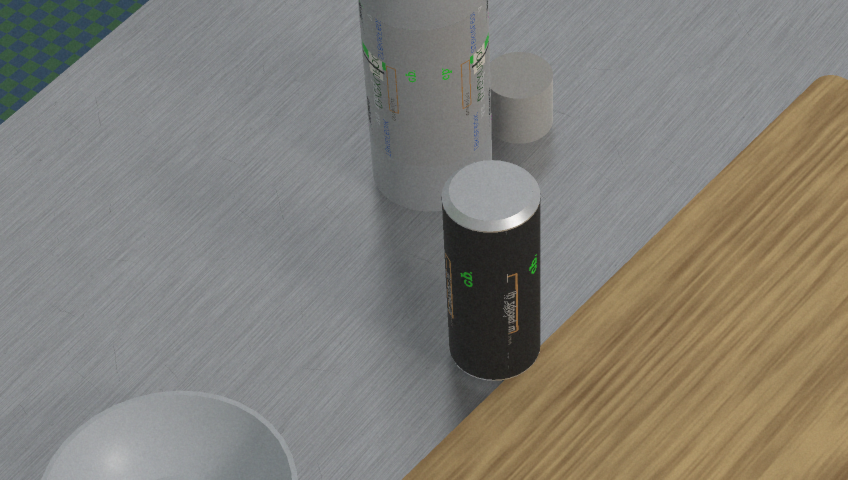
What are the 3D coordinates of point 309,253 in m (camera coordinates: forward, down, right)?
(1.252, 0.008, -0.070)

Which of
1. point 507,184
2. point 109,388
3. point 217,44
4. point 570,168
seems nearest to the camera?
point 507,184

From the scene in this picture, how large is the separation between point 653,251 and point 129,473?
0.34m

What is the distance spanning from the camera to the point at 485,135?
1.25 metres

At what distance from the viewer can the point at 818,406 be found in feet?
3.79

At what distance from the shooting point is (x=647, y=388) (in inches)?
46.01

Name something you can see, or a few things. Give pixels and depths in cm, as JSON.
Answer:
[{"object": "can", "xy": [493, 268], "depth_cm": 110.1}]

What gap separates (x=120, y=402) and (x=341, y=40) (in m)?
0.33

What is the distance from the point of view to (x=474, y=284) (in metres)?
1.11

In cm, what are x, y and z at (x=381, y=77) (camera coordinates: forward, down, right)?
(120.2, -9.5, -2.5)

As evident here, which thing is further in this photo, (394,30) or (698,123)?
(698,123)

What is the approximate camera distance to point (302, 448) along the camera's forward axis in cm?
115.1

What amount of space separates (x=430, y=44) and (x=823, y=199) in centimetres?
27.5

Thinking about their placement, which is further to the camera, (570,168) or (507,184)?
(570,168)

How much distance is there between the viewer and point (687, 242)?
1244mm

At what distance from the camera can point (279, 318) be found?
3.993 ft

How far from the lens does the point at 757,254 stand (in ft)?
4.05

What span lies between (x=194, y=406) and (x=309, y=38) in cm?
34.4
